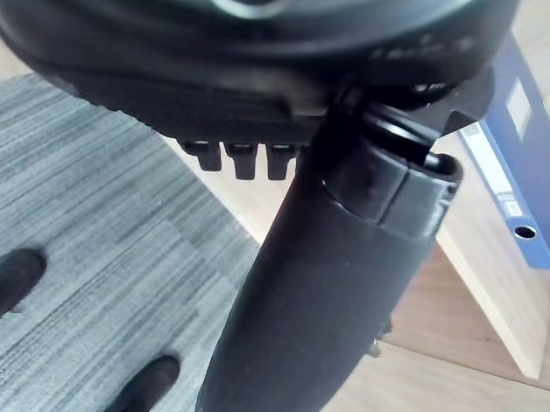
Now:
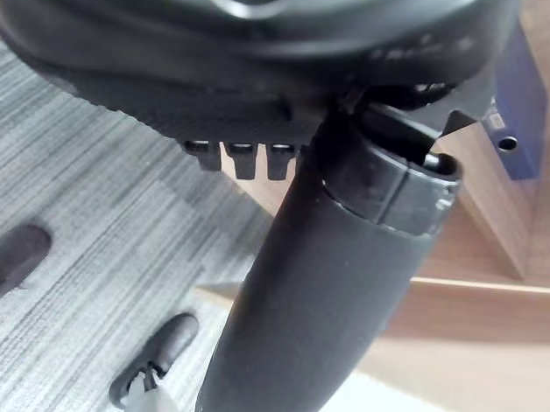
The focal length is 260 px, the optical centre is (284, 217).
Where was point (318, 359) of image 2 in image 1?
moved
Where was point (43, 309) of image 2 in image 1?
[31, 341]
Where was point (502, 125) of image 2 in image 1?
[519, 213]
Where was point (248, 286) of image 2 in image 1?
on the gripper
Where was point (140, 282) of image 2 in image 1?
[131, 323]
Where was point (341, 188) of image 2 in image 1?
on the gripper
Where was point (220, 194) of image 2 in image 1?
[225, 237]
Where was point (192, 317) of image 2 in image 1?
[177, 363]
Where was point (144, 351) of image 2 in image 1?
[122, 397]
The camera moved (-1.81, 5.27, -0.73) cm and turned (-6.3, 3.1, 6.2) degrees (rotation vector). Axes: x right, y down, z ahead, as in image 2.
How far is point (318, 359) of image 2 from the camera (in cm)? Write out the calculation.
Match in image 1: it moved, so can't triangulate
Estimated depth ≈ 5.7 cm
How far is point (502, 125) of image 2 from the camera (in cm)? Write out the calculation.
Match in image 1: (519, 213)
Lens distortion: small
Corrected for the turn = (519, 213) rotated by (6.3, -3.1, -6.2) degrees = (494, 161)
Shift in y = 161 − 125 = 36 px
Pixels from centre = 161 − 217 = -56 px
Depth = (focal length × move down − pixels from centre × move ahead) ÷ shift = (260 × 5.27 − (-56) × (-0.73)) ÷ 36 = (1370.2 − 40.88) ÷ 36 = 1329.32 ÷ 36 = 36.9 cm
